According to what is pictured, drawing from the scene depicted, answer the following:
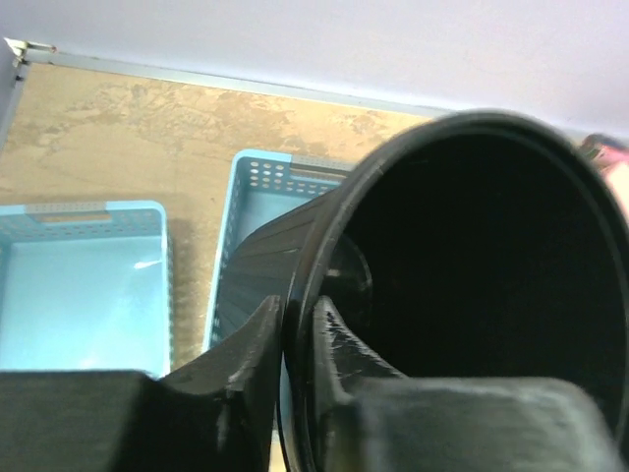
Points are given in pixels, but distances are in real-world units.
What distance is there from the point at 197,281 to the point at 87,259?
138mm

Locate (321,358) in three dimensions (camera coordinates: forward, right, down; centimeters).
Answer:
(8.5, 0.1, 2.7)

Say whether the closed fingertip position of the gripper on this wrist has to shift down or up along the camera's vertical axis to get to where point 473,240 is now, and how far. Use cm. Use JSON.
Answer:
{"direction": "up", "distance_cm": 2.4}

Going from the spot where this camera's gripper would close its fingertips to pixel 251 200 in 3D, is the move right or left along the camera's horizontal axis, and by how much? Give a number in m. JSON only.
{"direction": "left", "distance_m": 0.085}

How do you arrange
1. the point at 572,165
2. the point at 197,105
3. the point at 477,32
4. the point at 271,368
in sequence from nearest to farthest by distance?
1. the point at 271,368
2. the point at 572,165
3. the point at 477,32
4. the point at 197,105

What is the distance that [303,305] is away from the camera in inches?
4.91

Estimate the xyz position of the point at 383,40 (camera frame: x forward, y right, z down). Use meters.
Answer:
(0.534, 0.090, -0.279)

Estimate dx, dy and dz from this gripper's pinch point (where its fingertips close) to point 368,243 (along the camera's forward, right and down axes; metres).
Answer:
(0.129, 0.043, -0.022)

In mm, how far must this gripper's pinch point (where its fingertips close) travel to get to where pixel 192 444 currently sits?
102

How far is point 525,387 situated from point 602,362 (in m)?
0.213

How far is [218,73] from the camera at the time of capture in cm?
59.5

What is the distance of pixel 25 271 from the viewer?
461 mm

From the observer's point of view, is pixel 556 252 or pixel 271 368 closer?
pixel 271 368

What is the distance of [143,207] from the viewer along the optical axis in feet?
1.400

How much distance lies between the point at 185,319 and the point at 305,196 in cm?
22.6

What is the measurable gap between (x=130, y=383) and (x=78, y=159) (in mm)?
588

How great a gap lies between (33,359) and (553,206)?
53.5 centimetres

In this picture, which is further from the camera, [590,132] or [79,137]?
[590,132]

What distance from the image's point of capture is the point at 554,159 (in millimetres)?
189

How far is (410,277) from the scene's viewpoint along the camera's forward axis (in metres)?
0.270

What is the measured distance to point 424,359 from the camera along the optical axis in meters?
0.253

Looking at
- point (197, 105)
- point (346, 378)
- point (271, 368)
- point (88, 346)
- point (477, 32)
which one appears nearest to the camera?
point (346, 378)

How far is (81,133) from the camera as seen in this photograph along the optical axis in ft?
1.732

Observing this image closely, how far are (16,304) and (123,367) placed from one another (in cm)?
14.8

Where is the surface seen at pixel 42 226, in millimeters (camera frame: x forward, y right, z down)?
(437, -320, -15)

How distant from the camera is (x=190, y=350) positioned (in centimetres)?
46.8

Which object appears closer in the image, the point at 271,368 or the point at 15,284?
the point at 271,368
